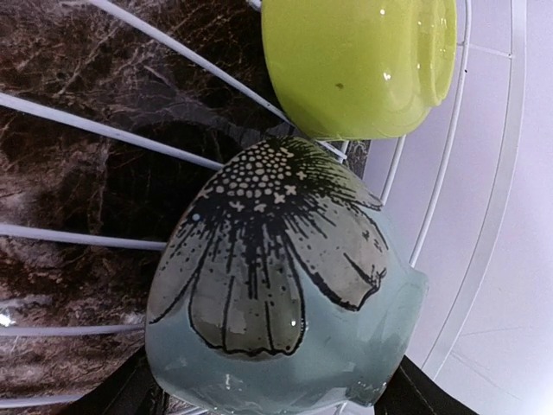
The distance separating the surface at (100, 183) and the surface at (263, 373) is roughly 81 mm.
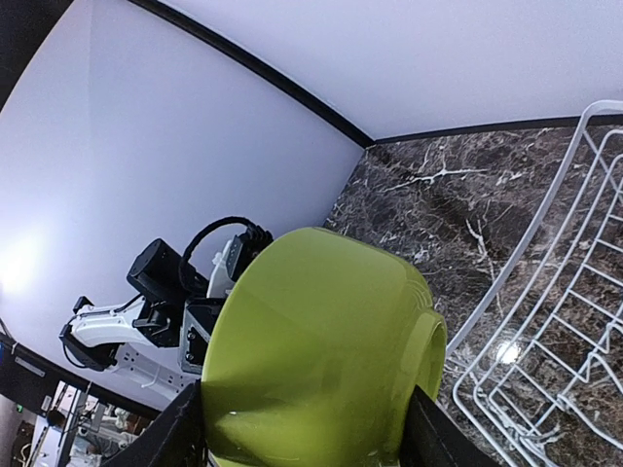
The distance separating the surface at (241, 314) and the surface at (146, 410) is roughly 988 mm.
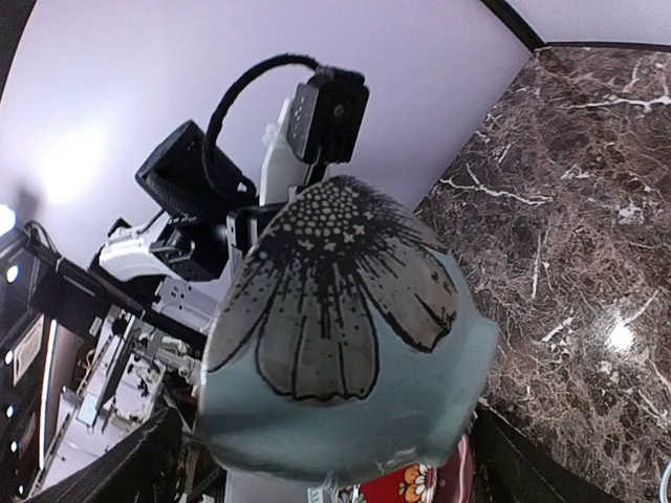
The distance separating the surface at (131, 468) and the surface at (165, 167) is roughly 201 mm.
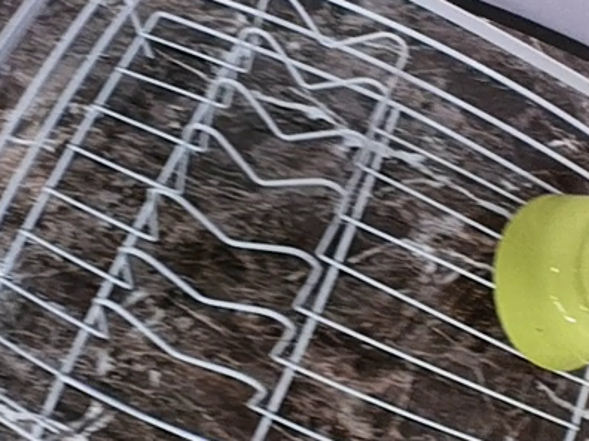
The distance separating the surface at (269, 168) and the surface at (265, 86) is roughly 59 mm.
